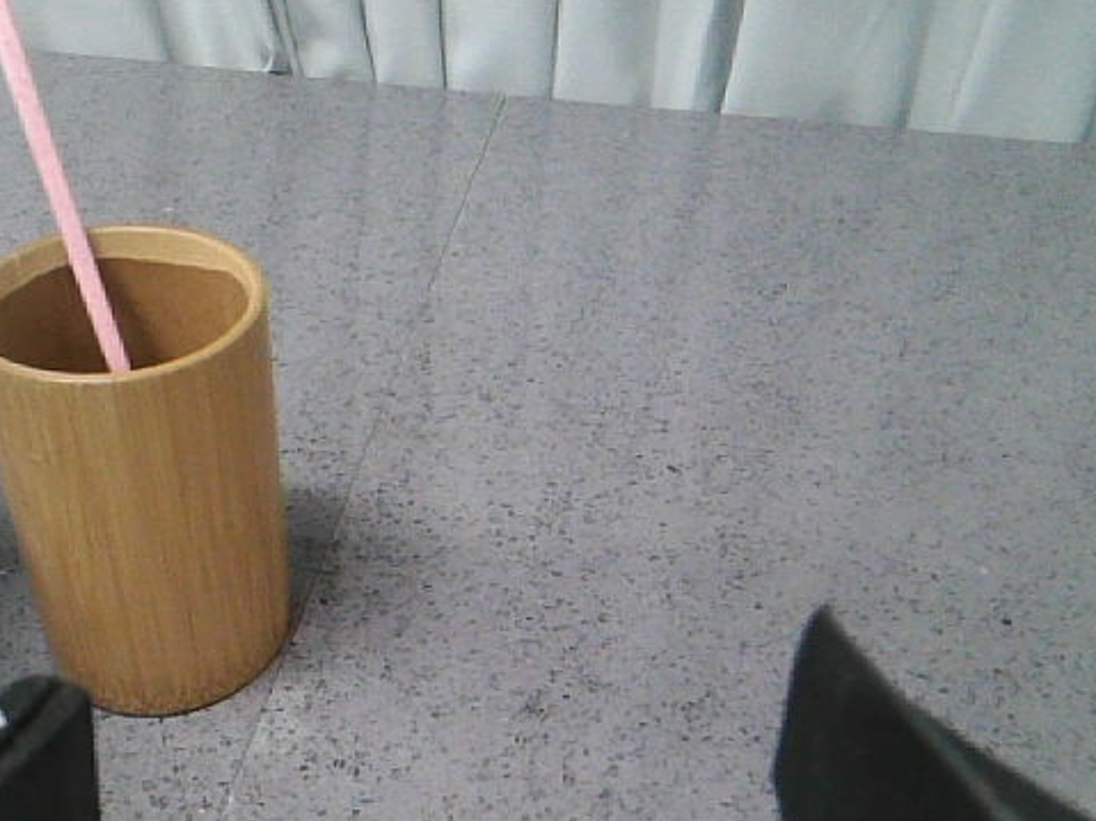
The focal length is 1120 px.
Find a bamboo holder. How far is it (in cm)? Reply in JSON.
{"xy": [138, 476], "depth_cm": 29.7}
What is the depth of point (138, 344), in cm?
35.1
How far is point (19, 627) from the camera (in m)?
0.383
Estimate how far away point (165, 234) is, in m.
0.334
